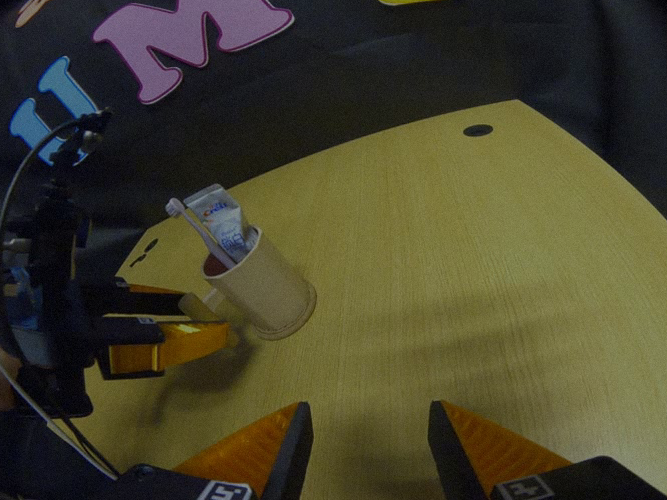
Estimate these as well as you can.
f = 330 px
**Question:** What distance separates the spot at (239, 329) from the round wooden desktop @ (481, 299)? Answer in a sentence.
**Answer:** Measured point to point, the spot at (239, 329) and the round wooden desktop @ (481, 299) are 27 centimeters apart.

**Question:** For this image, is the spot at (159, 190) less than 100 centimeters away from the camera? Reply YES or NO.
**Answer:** YES

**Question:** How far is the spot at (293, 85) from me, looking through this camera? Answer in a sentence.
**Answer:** The photo places the spot at (293, 85) at a depth of 55 centimeters.

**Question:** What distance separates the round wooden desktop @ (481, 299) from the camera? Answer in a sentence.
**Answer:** From the viewpoint of this photo, the round wooden desktop @ (481, 299) is 24 centimeters away.

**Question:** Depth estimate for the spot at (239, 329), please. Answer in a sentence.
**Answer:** From where the picture was taken, the spot at (239, 329) is about 36 centimeters away.

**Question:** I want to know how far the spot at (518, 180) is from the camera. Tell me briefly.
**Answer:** The camera depth at the spot at (518, 180) is 33 centimeters.

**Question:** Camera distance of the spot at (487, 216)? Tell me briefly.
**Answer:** The spot at (487, 216) is at a depth of 31 centimeters.

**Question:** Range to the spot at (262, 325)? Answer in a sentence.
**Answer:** In this image, the depth of the spot at (262, 325) is roughly 32 centimeters.

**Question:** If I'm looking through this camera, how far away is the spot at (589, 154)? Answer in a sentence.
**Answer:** From the lens, the spot at (589, 154) is about 31 centimeters away.

